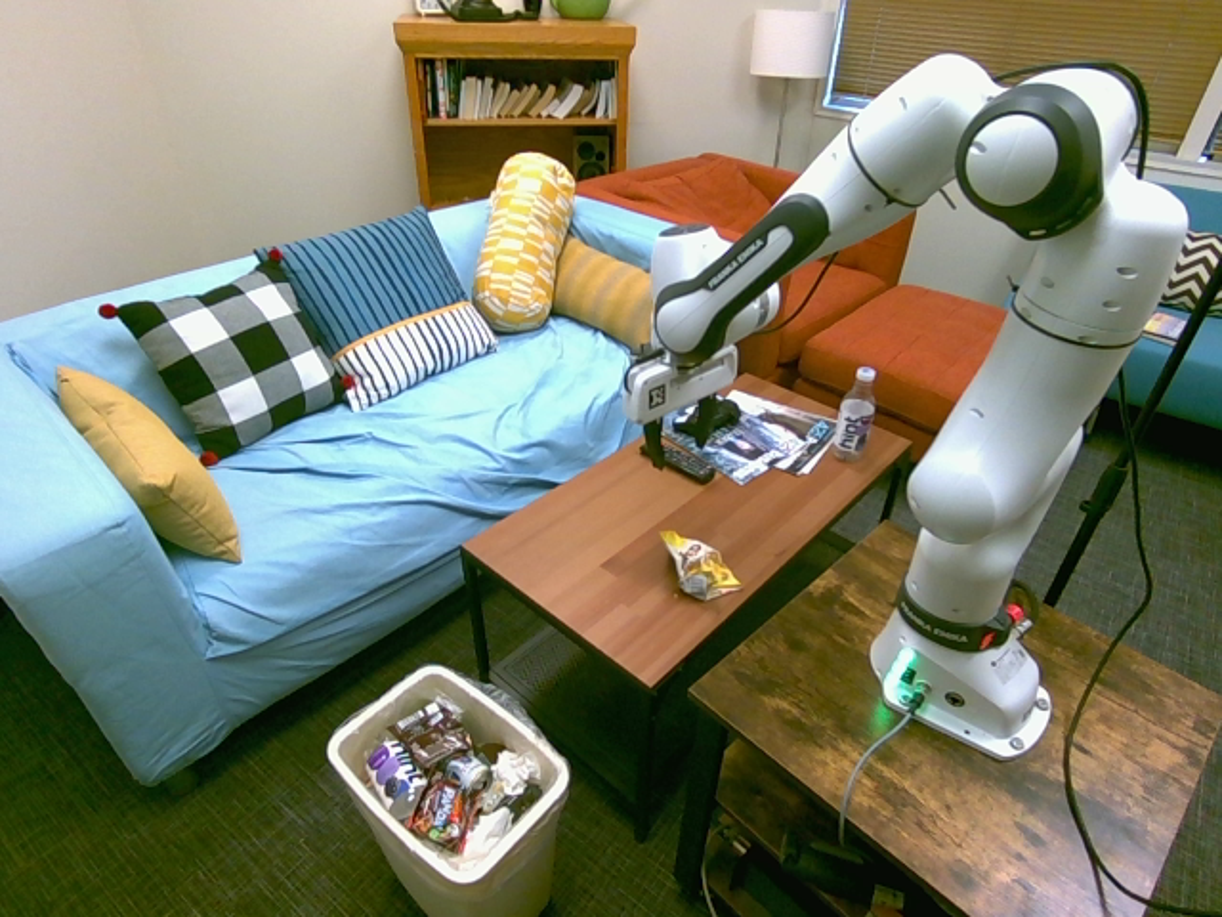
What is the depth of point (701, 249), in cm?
95.4
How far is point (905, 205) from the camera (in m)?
0.749
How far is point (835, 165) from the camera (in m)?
0.752
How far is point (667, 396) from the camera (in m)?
1.066
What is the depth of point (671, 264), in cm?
96.9
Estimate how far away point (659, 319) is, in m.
0.902
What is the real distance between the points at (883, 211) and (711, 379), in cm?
40.2
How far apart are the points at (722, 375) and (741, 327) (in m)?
0.213
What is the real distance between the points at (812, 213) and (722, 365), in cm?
37.8
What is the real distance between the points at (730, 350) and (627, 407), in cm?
18.3
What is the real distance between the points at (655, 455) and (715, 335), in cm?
29.5
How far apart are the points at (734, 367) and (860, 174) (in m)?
0.424
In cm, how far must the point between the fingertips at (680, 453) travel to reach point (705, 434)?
4.8
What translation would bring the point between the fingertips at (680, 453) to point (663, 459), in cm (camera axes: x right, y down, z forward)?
-2.9, 0.9, -3.8
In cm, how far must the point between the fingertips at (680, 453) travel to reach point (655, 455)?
5.4
